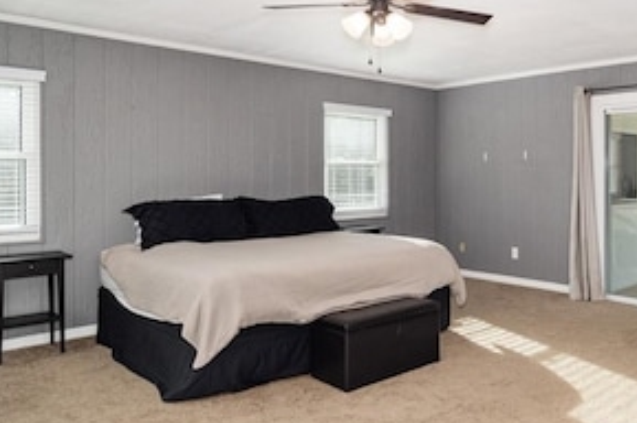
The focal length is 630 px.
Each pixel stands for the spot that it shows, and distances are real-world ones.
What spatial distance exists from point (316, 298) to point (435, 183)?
405cm

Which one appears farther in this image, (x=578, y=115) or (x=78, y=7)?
(x=578, y=115)

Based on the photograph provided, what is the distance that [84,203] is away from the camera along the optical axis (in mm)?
5470

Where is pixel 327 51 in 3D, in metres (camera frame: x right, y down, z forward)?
(0.12, -1.47, 5.83)

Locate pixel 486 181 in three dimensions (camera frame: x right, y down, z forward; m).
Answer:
(1.97, -0.35, 7.09)

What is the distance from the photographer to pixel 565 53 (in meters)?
5.45

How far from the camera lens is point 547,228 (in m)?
6.38

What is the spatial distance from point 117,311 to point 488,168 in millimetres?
4139

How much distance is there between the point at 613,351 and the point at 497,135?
3.32 meters

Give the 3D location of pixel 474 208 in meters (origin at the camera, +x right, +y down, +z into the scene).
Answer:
(1.88, -0.04, 7.26)

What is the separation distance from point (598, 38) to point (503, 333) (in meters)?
2.56

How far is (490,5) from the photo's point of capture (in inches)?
157

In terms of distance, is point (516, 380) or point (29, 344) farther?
point (29, 344)

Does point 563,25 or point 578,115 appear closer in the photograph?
point 563,25

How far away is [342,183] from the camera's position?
23.2 ft

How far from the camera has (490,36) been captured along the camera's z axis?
4.88m

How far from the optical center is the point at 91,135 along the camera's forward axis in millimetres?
5486

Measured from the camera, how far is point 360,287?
4241 millimetres

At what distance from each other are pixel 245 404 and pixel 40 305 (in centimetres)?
228

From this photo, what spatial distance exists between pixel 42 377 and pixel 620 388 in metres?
3.58

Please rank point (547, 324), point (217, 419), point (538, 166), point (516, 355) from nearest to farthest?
point (217, 419)
point (516, 355)
point (547, 324)
point (538, 166)

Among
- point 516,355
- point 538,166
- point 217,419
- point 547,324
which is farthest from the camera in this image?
point 538,166

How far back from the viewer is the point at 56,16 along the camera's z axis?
509 cm
